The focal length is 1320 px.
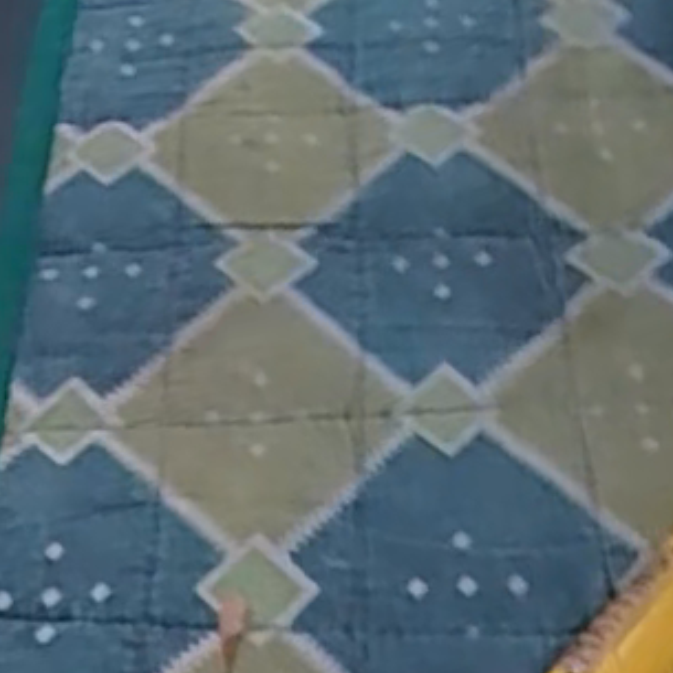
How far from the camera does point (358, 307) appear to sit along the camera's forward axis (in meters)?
0.560

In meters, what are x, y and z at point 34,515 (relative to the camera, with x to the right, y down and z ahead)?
(-0.115, 0.068, 0.499)

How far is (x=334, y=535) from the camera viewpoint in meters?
0.495

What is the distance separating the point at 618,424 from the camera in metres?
0.522

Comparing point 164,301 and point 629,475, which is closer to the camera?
point 629,475

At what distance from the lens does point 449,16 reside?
2.163ft

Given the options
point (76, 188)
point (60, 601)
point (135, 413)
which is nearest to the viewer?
point (60, 601)

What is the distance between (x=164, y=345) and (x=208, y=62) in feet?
0.568

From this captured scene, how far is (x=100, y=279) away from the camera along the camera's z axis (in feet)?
1.876

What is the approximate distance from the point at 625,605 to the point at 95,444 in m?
0.211

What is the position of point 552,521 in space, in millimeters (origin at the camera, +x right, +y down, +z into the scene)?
(80, 69, 499)

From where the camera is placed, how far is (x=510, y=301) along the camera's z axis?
55.8cm

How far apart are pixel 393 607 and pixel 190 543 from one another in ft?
0.261

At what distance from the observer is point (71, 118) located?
63.2 cm

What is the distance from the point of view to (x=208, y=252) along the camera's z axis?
57.7 centimetres

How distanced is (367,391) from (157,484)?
0.092m

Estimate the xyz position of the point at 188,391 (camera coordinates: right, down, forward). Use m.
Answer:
(-0.060, 0.022, 0.535)

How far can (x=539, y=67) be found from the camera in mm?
639

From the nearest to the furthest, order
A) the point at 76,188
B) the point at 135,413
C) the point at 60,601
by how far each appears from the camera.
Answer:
the point at 60,601 < the point at 135,413 < the point at 76,188

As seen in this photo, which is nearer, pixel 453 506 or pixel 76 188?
pixel 453 506

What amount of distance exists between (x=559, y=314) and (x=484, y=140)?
0.100 metres

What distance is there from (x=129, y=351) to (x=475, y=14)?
256mm

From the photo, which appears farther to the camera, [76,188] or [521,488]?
[76,188]
